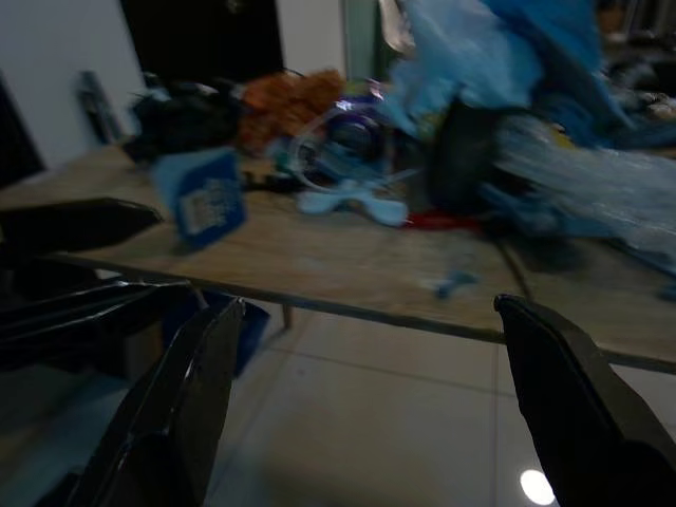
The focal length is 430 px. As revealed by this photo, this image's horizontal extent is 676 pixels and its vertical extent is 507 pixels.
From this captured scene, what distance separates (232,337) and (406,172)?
388 mm

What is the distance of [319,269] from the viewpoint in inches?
13.61

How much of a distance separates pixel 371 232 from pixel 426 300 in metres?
0.11

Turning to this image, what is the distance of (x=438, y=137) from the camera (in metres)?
0.39

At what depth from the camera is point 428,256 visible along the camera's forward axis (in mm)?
349

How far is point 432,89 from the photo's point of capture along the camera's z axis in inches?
15.40

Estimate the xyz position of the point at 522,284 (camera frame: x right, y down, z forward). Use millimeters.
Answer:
(132, 26, 307)

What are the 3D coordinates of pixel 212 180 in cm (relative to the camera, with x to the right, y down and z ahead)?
(-10.7, -5.8, 36.5)

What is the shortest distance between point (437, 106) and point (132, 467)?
0.38m

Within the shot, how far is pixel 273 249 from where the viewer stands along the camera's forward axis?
0.38 metres

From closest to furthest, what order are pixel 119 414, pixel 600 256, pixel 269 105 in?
pixel 119 414 < pixel 600 256 < pixel 269 105

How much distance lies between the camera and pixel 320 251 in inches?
14.47

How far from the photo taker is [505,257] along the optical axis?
1.106 ft

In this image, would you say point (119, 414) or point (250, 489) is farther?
point (250, 489)

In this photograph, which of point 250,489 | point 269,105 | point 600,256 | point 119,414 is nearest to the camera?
point 119,414

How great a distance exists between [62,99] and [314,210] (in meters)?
0.80

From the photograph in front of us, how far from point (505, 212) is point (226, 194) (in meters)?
0.24

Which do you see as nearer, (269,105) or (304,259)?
(304,259)

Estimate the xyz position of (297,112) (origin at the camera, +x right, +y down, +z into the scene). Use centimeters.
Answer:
(-5.4, -17.8, 56.4)

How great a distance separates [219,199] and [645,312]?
329mm

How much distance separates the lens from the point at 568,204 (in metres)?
0.31

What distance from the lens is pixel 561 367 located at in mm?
78

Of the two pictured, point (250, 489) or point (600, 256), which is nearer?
point (600, 256)
